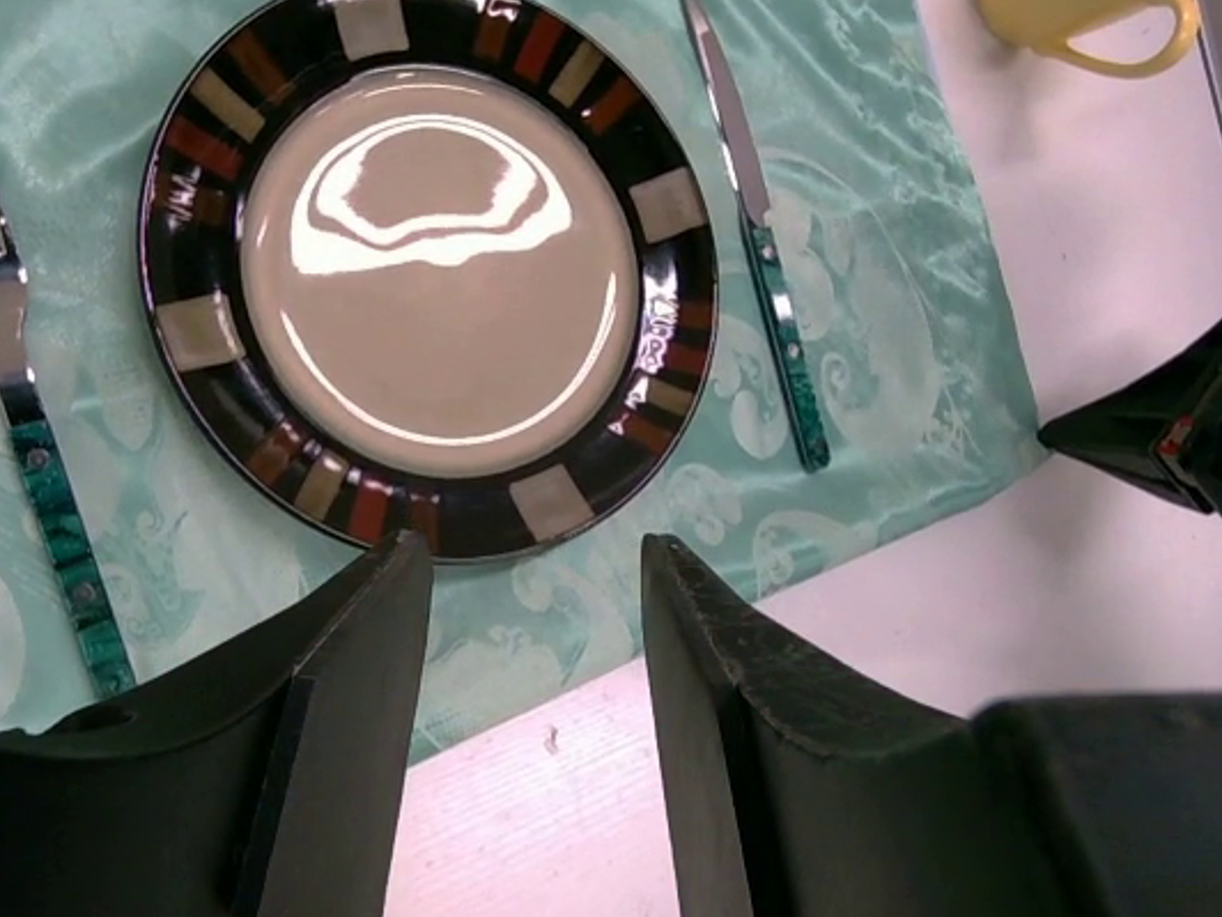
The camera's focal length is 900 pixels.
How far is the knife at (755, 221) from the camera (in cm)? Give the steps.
True size ≈ 22.4 cm
Opposite edges: (699, 1), (820, 470)
Apparent size = √((820 - 699)² + (470 - 1)²) = 484 px
Distance = focal length × true size / apparent size = 900 × 22.4 / 484 = 41.7 cm
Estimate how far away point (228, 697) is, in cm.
8.0
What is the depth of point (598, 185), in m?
0.377
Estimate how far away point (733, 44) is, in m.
0.418
